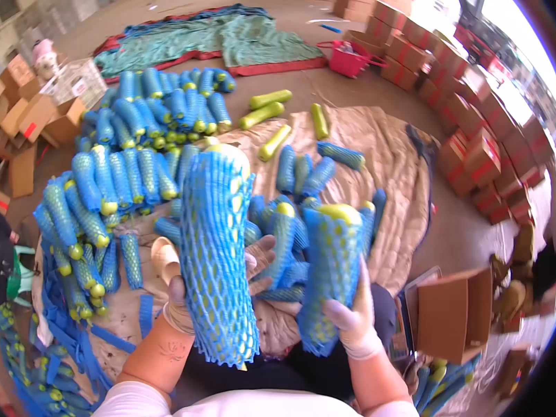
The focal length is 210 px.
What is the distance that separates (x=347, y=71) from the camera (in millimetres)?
1114

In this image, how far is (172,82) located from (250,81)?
0.448 m

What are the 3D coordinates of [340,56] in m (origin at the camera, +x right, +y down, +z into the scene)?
(0.433, -0.954, 1.072)

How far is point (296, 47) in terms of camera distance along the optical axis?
124.0 centimetres

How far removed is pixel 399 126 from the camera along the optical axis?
1.081 metres

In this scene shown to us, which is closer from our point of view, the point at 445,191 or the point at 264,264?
the point at 264,264

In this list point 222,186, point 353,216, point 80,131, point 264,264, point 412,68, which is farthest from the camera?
point 412,68

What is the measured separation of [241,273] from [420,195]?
3.129 ft

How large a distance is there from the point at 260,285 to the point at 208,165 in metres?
0.204

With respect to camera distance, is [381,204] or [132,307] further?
[381,204]

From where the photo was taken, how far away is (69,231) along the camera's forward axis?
422 mm

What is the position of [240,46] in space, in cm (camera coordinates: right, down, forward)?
(-23.0, -114.4, 117.9)

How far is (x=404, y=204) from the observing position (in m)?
0.811

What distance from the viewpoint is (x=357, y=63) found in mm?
1061

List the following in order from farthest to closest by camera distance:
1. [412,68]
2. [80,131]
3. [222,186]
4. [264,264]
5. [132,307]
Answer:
[412,68] → [80,131] → [132,307] → [264,264] → [222,186]

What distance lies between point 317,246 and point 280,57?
4.760 feet

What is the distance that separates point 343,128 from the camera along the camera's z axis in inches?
39.38

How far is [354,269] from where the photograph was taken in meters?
0.257

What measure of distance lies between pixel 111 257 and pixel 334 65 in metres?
1.599

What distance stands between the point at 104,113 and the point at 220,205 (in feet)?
3.189

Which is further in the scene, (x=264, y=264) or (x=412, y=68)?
(x=412, y=68)

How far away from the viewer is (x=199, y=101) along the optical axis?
86.4 centimetres

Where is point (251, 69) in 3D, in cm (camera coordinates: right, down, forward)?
(-13.7, -84.5, 109.9)
